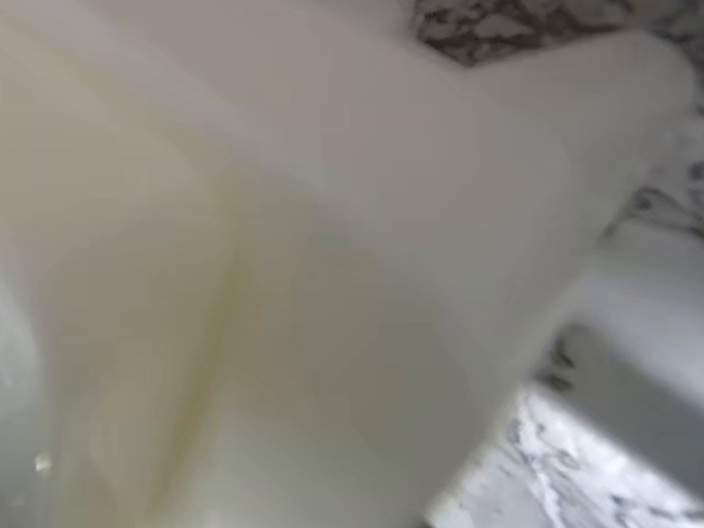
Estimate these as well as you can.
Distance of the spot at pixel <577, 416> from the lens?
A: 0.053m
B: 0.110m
B
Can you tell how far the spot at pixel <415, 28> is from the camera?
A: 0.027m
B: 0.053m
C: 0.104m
C
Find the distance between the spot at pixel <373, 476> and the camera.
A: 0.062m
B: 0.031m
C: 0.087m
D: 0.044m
C
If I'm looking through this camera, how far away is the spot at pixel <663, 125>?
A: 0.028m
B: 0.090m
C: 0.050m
B
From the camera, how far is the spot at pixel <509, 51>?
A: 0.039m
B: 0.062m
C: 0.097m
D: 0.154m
C
